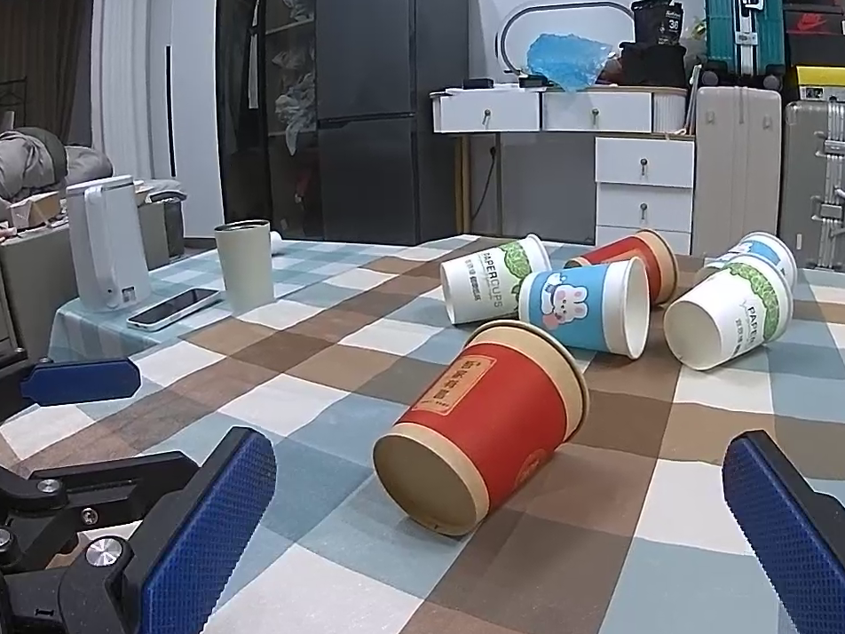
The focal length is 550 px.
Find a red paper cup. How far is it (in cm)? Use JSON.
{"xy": [510, 399], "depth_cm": 22.5}
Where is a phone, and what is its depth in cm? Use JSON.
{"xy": [170, 310], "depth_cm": 75.1}
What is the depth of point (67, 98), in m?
3.161
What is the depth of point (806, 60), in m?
1.573
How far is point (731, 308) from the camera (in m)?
0.348
